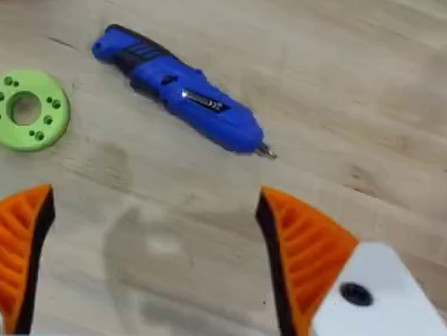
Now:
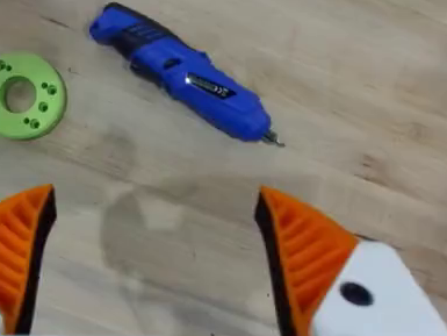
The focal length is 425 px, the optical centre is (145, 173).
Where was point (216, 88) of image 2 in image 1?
[211, 103]
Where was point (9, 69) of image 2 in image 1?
[17, 84]
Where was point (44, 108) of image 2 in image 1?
[49, 121]
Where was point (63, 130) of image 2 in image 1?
[66, 143]
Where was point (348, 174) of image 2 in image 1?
[339, 185]
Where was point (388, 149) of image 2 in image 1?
[376, 161]
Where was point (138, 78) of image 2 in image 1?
[138, 94]
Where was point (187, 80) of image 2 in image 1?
[183, 95]
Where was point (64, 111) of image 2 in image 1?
[67, 124]
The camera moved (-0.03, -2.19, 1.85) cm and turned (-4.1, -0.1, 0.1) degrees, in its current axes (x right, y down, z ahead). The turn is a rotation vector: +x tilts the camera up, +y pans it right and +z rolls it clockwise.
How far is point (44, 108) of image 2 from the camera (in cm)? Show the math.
Same point in image 1: (49, 121)
Lens distortion: small
Without the rotation = (49, 121) rotated by (4.1, 0.1, -0.1) degrees = (49, 90)
Parallax in y = 90 − 108 = -18 px
Pixels from centre = 90 − 173 = -83 px
Depth = (focal length × move down − pixels from centre × move ahead) ÷ parallax = (425 × (-2.19) − (-83) × 1.85) ÷ (-18) = (-930.75 − (-153.55)) ÷ (-18) = -777.2 ÷ (-18) = 43.2 cm
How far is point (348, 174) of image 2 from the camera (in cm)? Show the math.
Same point in image 1: (339, 185)
Lens distortion: small
Without the rotation = (339, 185) rotated by (4.1, 0.1, -0.1) degrees = (340, 154)
Parallax in y = 154 − 174 = -20 px
Pixels from centre = 154 − 173 = -19 px
Depth = (focal length × move down − pixels from centre × move ahead) ÷ parallax = (425 × (-2.19) − (-19) × 1.85) ÷ (-20) = (-930.75 − (-35.15)) ÷ (-20) = -895.6 ÷ (-20) = 44.8 cm
